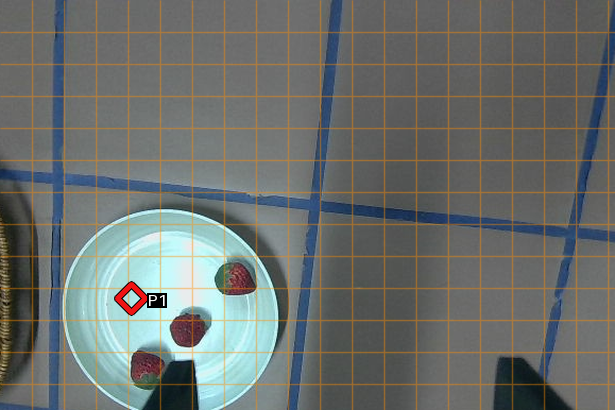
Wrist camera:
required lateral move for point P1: left
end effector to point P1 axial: 298 millimetres
